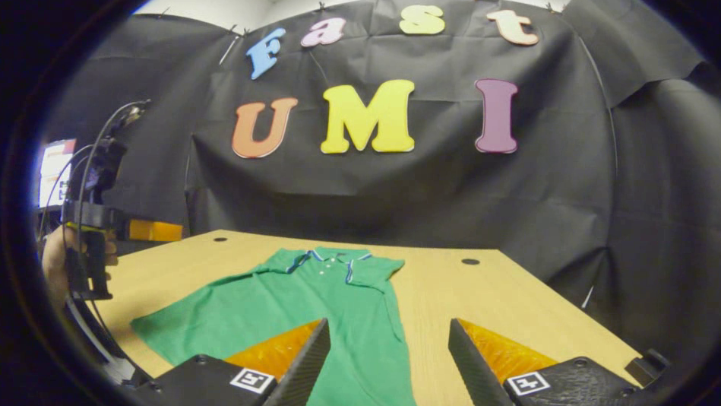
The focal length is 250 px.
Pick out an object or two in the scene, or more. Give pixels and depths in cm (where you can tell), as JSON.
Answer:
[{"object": "screen", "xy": [55, 169]}, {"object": "shirt", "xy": [299, 318], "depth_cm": 34.4}]

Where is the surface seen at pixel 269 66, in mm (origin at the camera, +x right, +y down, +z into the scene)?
(-470, -754, 942)

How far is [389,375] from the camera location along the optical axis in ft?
0.710

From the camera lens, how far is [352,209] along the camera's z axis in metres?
0.866

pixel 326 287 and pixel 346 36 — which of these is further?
pixel 346 36

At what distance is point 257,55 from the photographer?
3.184 feet

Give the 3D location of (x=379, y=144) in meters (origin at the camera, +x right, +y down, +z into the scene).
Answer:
(0.062, -0.230, 0.822)

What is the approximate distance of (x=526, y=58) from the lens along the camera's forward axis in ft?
1.946

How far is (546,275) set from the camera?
1.963 feet

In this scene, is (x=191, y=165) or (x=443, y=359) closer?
(x=443, y=359)

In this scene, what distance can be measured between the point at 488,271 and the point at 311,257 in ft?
1.548

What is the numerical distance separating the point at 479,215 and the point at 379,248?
36.4cm

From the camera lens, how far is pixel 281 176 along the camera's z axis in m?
0.913

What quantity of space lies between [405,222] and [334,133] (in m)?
0.451

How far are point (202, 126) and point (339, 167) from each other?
78.6 centimetres

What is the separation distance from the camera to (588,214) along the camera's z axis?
1.728 ft

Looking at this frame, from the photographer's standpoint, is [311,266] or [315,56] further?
[315,56]

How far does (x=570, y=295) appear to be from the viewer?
1.805 feet
